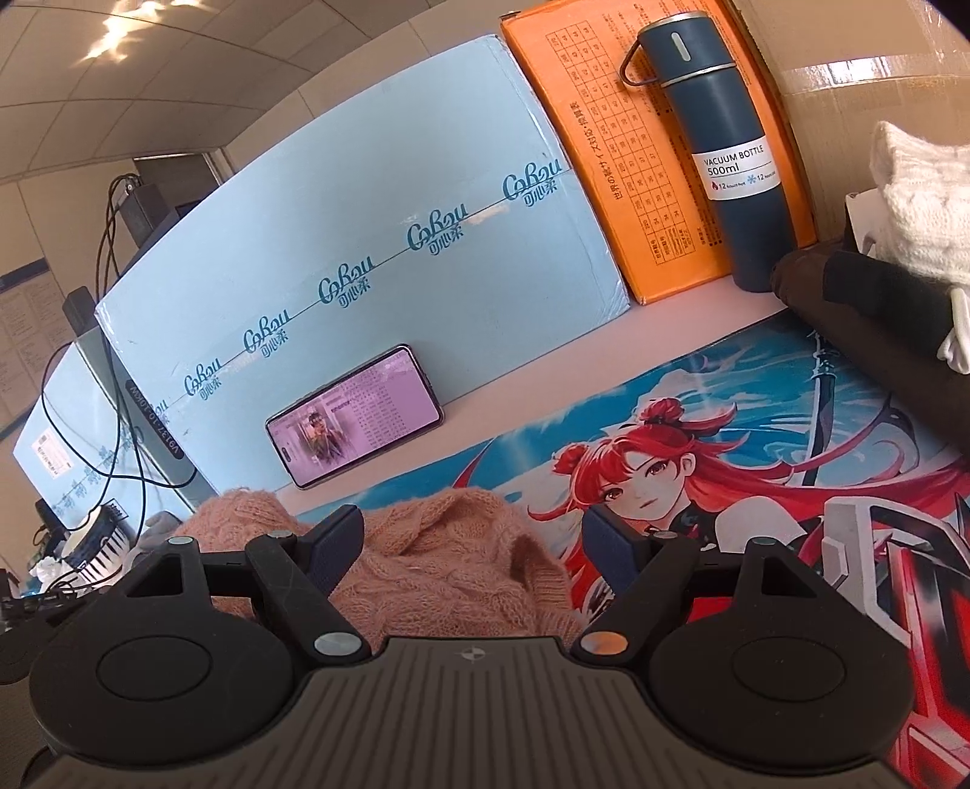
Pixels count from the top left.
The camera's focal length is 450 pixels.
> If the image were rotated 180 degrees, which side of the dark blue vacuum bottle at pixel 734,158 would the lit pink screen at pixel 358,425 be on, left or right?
right
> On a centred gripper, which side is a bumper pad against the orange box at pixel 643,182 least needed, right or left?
left
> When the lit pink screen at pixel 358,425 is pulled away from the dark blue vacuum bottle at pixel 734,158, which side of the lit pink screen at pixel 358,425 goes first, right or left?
left
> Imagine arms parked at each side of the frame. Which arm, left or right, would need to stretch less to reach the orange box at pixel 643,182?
right
